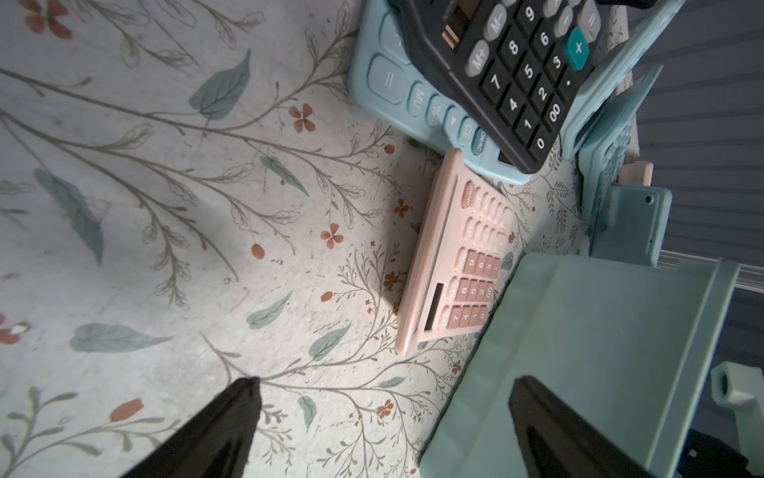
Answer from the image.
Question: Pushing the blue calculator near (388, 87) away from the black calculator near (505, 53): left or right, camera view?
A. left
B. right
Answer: A

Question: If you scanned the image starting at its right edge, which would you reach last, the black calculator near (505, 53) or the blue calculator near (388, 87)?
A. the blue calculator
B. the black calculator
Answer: A

